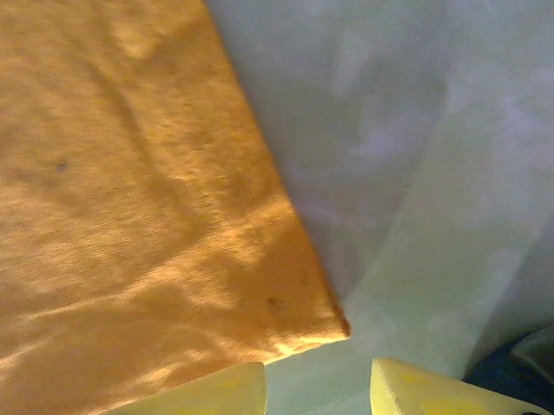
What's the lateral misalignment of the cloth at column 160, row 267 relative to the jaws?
4.5 cm left

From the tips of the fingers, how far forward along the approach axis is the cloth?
around 2.4 cm

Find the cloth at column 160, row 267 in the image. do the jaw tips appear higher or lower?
lower

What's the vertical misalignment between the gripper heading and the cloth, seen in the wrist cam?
1.7 cm up

